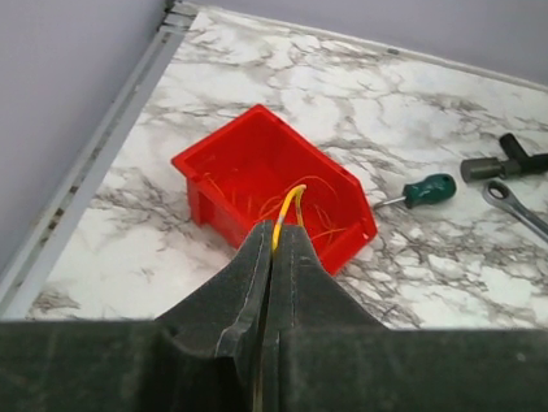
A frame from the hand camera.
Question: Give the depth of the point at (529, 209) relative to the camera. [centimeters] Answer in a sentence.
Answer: In camera coordinates, the point at (529, 209) has a depth of 59.3 centimeters.

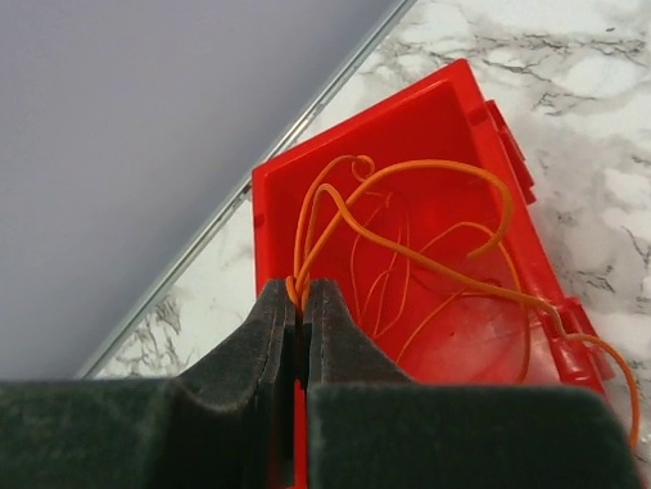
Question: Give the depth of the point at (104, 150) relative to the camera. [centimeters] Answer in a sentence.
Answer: In camera coordinates, the point at (104, 150) has a depth of 36.8 centimeters.

